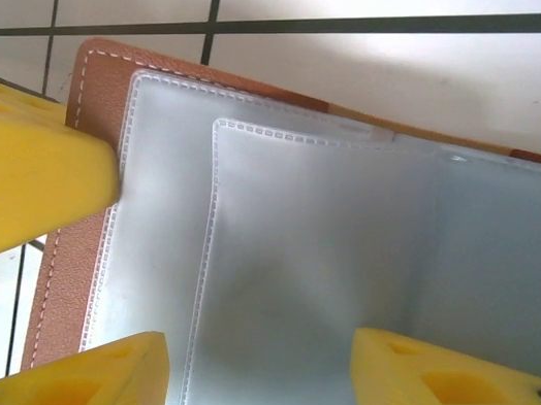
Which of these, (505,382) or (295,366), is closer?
(505,382)

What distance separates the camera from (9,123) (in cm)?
7.9

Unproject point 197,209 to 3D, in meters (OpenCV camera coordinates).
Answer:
(-0.020, 0.002, 0.109)

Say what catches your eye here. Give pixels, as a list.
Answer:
- clear sleeves [314, 259]

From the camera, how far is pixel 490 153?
3.49 inches

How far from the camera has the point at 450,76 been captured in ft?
0.310

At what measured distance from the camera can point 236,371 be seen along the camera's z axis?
0.109 metres

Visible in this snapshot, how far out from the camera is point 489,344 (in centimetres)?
8.9

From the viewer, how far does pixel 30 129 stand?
8.1cm

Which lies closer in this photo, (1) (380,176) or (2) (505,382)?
(2) (505,382)

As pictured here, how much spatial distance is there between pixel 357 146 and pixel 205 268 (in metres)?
0.051

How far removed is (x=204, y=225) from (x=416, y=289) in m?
0.055

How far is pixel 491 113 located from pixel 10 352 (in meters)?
0.234

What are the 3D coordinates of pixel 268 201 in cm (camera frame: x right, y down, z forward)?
(0.0, 0.0, 10.3)

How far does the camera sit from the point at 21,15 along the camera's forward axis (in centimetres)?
20.0

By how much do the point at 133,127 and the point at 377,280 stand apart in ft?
0.238

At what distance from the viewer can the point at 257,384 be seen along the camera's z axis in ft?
0.352
